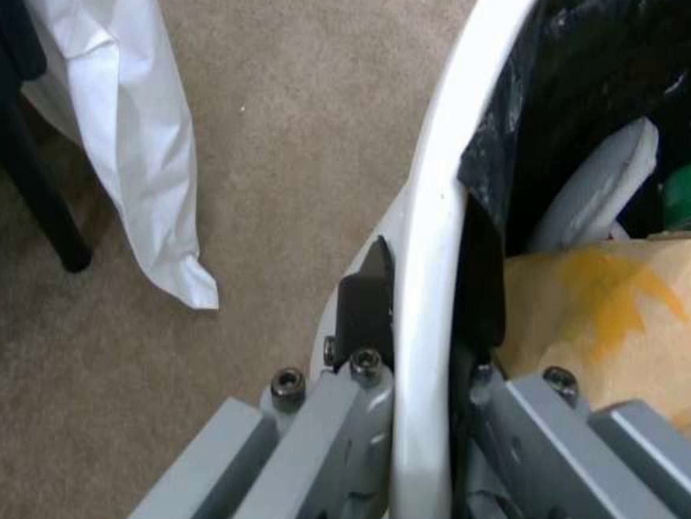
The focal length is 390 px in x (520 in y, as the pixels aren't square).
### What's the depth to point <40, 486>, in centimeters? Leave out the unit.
34.4

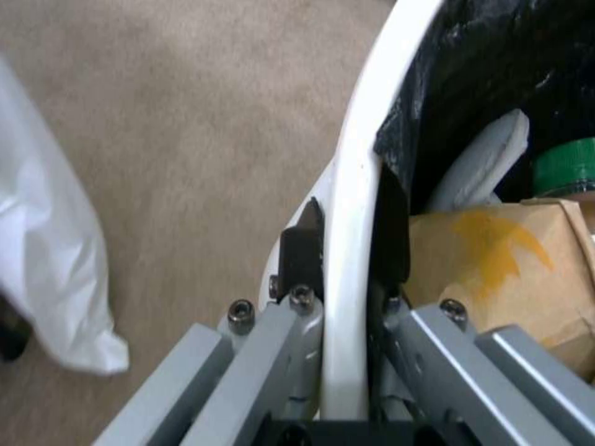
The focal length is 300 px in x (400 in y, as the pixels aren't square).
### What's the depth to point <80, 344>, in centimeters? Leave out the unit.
37.9

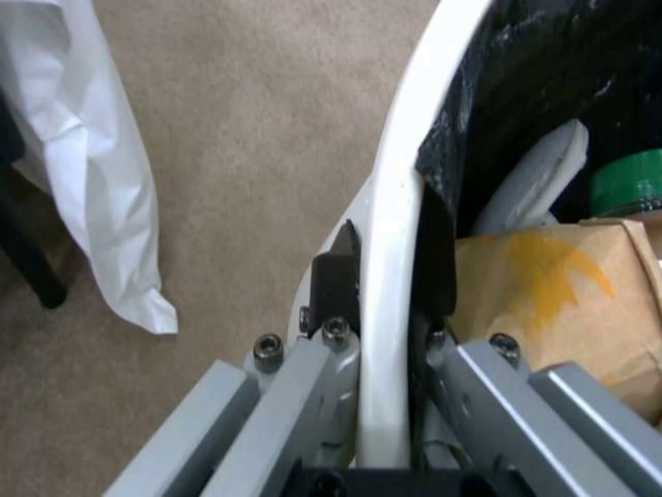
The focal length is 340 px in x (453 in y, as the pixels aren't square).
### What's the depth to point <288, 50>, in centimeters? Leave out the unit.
73.8

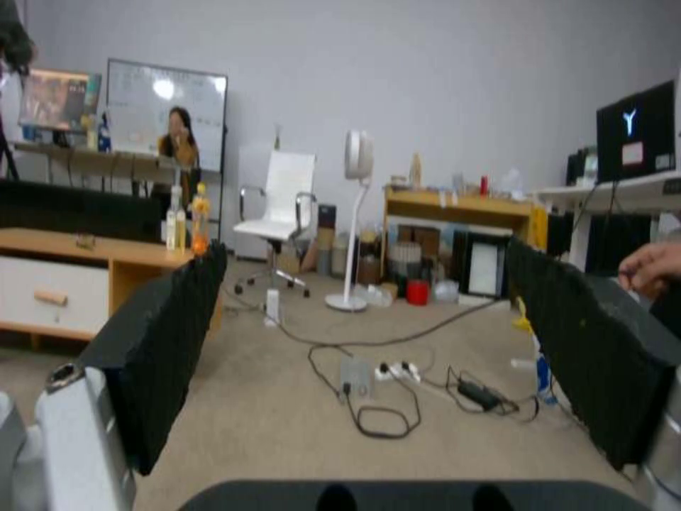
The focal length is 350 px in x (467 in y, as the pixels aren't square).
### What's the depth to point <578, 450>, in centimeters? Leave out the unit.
122.5

